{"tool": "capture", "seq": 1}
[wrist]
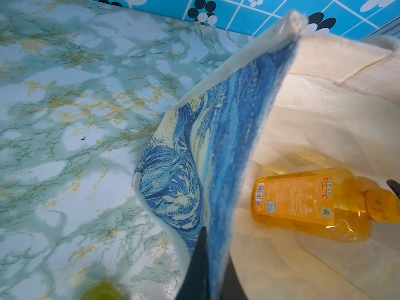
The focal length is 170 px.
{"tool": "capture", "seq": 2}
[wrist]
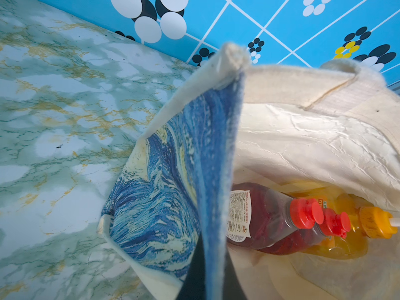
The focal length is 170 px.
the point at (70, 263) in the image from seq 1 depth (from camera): 256 millimetres
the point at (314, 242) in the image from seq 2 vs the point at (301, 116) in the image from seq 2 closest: the point at (301, 116) in the image from seq 2
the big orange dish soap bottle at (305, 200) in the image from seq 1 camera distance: 226 millimetres
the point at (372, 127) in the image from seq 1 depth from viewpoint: 167 millimetres
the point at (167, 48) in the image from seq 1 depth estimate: 351 millimetres
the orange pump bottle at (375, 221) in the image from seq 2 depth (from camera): 212 millimetres
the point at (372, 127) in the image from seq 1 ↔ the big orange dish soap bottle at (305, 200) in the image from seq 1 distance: 111 millimetres
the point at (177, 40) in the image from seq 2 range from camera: 379 millimetres
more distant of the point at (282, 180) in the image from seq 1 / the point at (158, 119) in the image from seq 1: the point at (158, 119) in the image from seq 1
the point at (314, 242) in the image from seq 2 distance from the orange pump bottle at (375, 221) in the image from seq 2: 81 millimetres
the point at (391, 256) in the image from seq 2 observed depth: 217 millimetres
